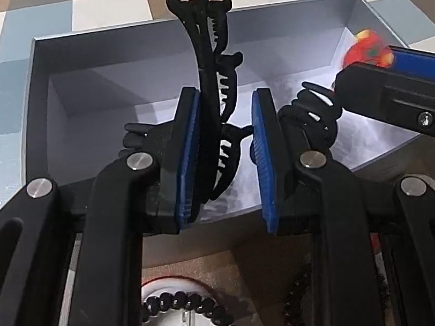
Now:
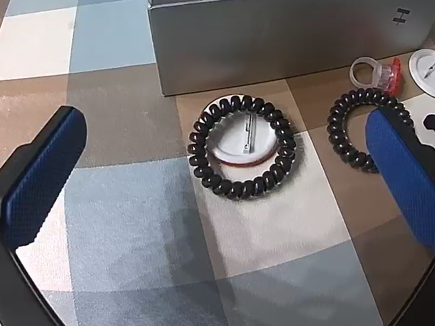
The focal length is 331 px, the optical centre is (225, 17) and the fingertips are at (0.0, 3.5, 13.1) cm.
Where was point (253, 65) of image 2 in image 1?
[185, 243]
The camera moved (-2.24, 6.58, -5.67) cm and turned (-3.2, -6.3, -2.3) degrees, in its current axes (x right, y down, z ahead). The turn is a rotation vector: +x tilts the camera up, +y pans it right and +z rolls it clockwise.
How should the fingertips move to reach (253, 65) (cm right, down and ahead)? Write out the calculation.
In image 1: (185, 243)
Lens distortion: too large to triangulate
Depth ~ 17.3 cm
Right of the camera = (x - centre x) * depth / focal length = (253 - 225) * 17.3 / 331 = 1.5 cm
Down from the camera = (y - centre y) * depth / focal length = (65 - 17) * 17.3 / 331 = 2.5 cm
Offset = (right, down, depth) - fingertips = (1.5, 2.5, 17.3) - (0.0, 3.5, 13.1) = (1.5, -1.0, 4.2) cm
Would closing now pinch that exact spot? no
